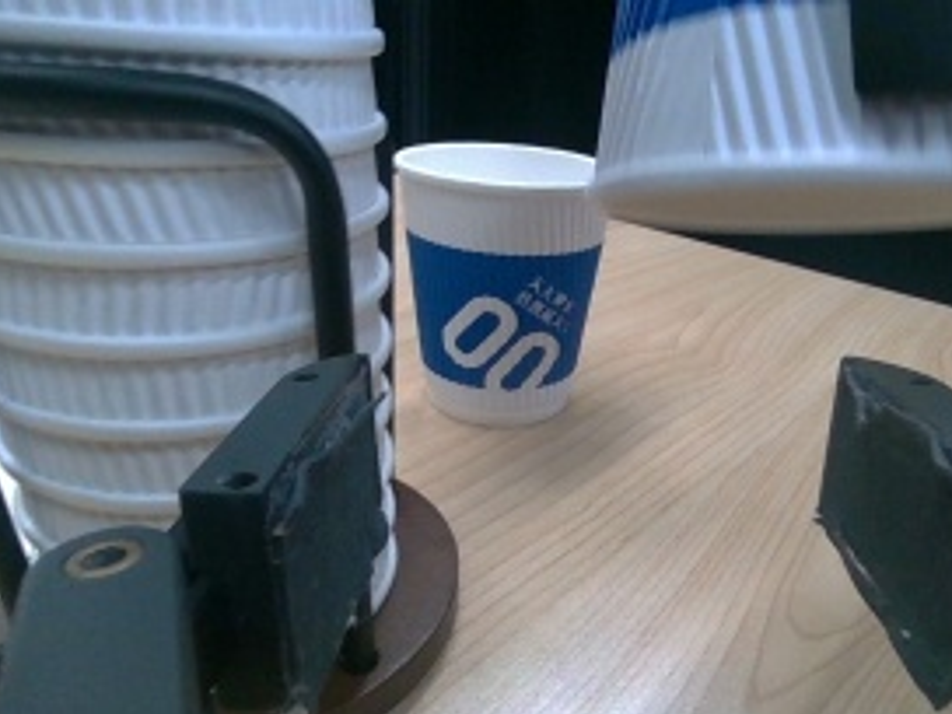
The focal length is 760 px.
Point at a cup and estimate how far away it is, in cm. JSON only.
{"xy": [502, 215], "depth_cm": 23.9}
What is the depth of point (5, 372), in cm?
12.5
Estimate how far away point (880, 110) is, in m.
0.098
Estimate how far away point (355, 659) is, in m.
0.163
